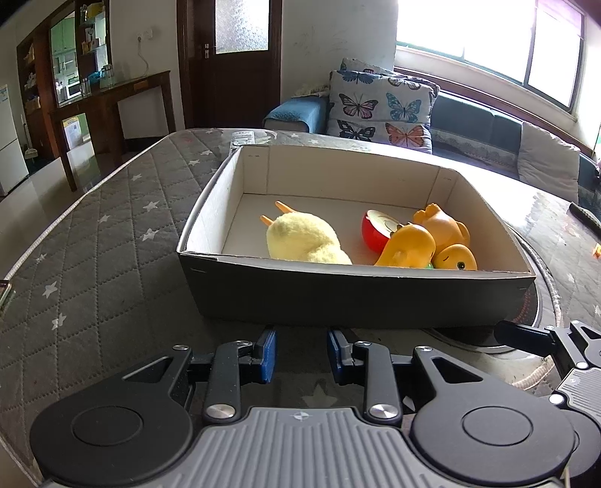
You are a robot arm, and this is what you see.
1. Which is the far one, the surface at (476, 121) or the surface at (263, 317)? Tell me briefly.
It's the surface at (476, 121).
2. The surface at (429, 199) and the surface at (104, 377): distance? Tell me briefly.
approx 0.397 m
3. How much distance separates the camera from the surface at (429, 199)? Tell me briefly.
0.328 m from the camera.
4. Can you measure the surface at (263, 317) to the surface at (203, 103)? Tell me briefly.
Approximately 2.438 m.
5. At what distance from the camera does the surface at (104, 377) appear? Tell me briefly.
The depth is 0.165 m.
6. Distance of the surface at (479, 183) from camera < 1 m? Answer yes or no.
Yes
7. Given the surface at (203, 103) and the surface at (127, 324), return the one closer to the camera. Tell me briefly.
It looks like the surface at (127, 324) is nearer.
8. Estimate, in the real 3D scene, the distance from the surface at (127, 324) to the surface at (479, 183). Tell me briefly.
My estimate is 0.586 m.
